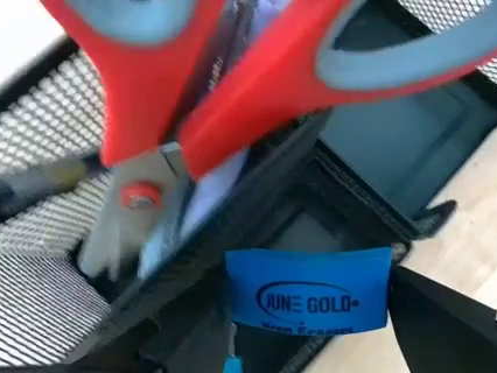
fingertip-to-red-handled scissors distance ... 74 millimetres.
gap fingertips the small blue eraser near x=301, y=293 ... 13 millimetres.
